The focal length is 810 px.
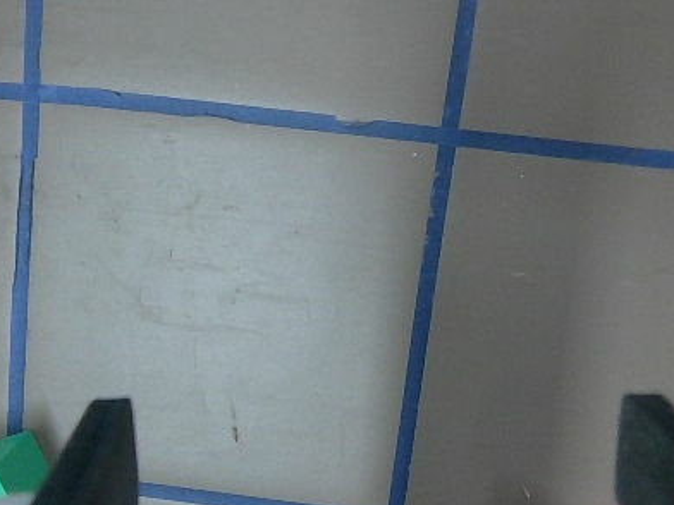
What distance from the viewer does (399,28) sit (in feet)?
1.430

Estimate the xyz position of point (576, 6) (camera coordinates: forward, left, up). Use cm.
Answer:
(42.8, -12.8, 13.2)

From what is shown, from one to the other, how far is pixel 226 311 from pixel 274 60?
149 mm

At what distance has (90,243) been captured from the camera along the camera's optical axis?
0.472m

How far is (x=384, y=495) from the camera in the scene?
49.6cm

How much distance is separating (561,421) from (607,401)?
0.096 feet

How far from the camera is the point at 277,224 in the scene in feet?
1.520

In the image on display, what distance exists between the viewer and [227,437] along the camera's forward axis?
1.619ft

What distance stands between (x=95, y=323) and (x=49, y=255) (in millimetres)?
49

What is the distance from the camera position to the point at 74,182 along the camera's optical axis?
1.523 feet

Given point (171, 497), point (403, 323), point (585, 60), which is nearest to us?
point (585, 60)

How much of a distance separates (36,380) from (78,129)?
157mm

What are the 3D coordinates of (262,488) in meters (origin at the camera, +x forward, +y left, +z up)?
(0.500, 0.046, -0.145)

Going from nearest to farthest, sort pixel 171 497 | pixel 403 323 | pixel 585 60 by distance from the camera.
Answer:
1. pixel 585 60
2. pixel 403 323
3. pixel 171 497

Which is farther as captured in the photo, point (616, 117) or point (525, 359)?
point (525, 359)

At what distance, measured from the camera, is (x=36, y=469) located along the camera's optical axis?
0.489 m

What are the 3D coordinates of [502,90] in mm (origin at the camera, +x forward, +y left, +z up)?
(440, -91, 89)

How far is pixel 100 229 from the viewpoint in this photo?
469mm

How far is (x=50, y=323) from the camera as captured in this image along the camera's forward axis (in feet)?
1.587

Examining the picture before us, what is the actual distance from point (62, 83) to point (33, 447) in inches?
8.77

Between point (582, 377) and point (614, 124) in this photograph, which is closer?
point (614, 124)

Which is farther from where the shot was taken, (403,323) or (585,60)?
(403,323)

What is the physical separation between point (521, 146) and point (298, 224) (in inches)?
5.22
